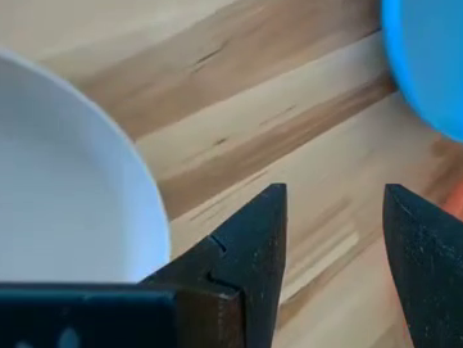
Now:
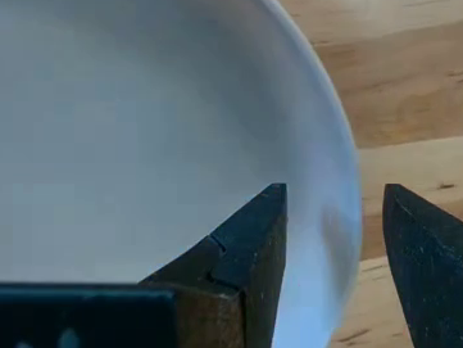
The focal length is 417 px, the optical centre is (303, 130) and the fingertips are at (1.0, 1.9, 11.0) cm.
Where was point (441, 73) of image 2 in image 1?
[178, 70]
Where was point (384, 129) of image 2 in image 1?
[155, 117]
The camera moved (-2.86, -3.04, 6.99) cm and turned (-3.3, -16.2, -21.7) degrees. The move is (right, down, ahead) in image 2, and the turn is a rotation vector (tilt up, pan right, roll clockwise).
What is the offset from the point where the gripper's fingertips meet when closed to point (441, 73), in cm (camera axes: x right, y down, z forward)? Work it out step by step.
Same point in image 1: (178, 70)
Lens distortion: small
With the camera's turn undone = (178, 70) rotated by (3.3, 16.2, 21.7) degrees = (330, 29)
Disparity in x = 330 - 441 = -111 px
Pixels from centre = 330 - 303 = 27 px
Depth = (focal length × move right - pixels from centre × move ahead) / disparity = (417 × (-2.86) - 27 × 6.99) / (-111) = (-1192.62 - 188.73) / (-111) = -1381.35 / (-111) = 12.4 cm
Right of the camera = (x - centre x) × depth / focal length = (441 - 303) × 12.4 / 417 = 4.1 cm
Down from the camera = (y - centre y) × depth / focal length = (73 - 130) × 12.4 / 417 = -1.7 cm
Offset = (right, down, depth) - fingertips = (4.1, -1.7, 12.4) - (1.0, 1.9, 11.0) = (3.1, -3.6, 1.4) cm
Would the fingertips close on that exact spot? no
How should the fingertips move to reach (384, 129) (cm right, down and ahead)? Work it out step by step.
Same point in image 1: (155, 117)
Lens distortion: small
With the camera's turn undone = (155, 117) rotated by (3.3, 16.2, 21.7) degrees = (294, 65)
Disparity in x = 294 - 384 = -90 px
Pixels from centre = 294 - 303 = -9 px
Depth = (focal length × move right - pixels from centre × move ahead) / disparity = (417 × (-2.86) - (-9) × 6.99) / (-90) = (-1192.62 - (-62.91)) / (-90) = -1129.71 / (-90) = 12.6 cm
Right of the camera = (x - centre x) × depth / focal length = (384 - 303) × 12.6 / 417 = 2.4 cm
Down from the camera = (y - centre y) × depth / focal length = (129 - 130) × 12.6 / 417 = 0.0 cm
Offset = (right, down, depth) - fingertips = (2.4, 0.0, 12.6) - (1.0, 1.9, 11.0) = (1.4, -1.9, 1.6) cm
Would the fingertips close on that exact spot? no
